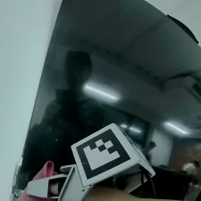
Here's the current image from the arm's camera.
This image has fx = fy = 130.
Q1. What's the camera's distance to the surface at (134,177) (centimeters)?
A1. About 17 centimeters.

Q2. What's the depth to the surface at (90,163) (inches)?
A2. The depth is 5 inches.

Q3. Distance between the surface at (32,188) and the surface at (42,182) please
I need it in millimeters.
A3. Around 27 millimeters, point to point.

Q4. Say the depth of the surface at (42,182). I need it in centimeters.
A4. 15 centimeters from the camera.

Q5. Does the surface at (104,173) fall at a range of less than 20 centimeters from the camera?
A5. yep

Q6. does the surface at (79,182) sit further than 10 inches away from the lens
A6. nope

